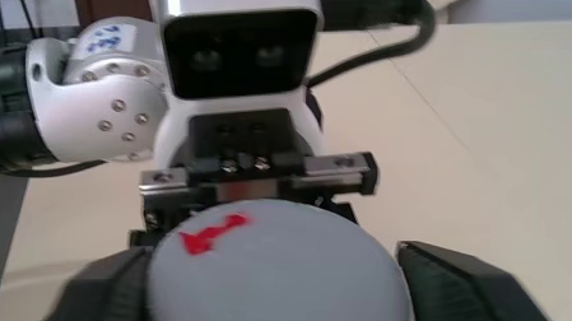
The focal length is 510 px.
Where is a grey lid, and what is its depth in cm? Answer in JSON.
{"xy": [280, 312], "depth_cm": 8.9}
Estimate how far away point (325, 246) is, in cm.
10.3
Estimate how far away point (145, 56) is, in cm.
22.0
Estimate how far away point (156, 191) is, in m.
0.16
